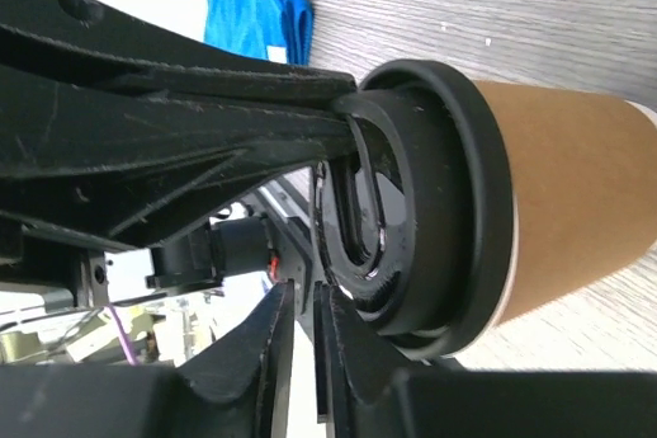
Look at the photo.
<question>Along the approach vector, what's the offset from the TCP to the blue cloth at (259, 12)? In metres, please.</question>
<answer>about 0.375 m</answer>
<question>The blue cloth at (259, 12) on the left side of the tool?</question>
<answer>yep</answer>
